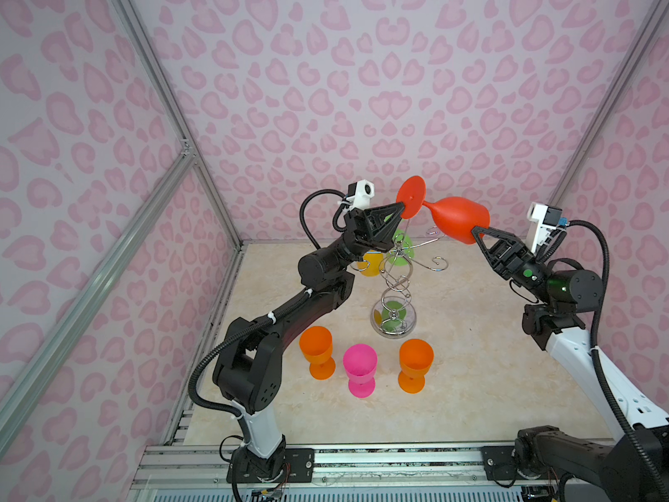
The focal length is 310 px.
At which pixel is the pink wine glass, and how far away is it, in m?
(361, 371), 0.730 m
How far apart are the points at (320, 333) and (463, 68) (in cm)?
78.2
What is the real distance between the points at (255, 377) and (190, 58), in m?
0.807
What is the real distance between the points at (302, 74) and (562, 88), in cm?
70.4
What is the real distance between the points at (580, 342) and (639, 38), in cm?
76.7
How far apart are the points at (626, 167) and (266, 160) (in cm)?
104.0
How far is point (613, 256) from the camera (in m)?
0.889
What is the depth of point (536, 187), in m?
1.087
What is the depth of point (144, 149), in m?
0.782
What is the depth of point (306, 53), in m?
0.792
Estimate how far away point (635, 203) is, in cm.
81.3
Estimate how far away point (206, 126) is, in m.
0.912
